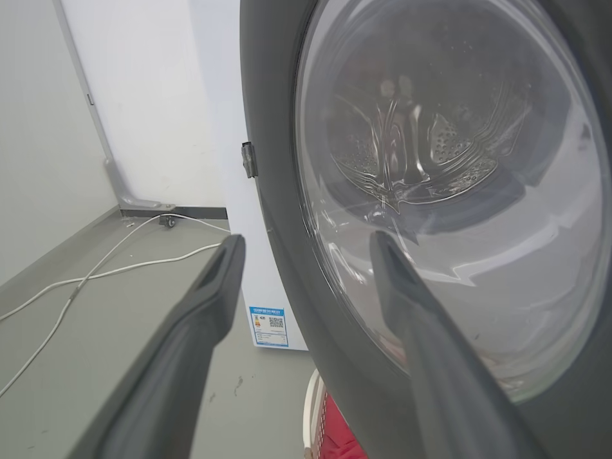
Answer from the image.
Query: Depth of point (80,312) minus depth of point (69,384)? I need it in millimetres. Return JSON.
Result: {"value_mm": 189}
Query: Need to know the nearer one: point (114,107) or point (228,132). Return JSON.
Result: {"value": "point (228,132)"}
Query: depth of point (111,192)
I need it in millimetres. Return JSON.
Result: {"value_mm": 1228}
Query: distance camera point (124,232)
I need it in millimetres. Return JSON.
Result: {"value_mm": 1233}
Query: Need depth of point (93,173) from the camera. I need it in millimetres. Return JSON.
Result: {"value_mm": 1142}
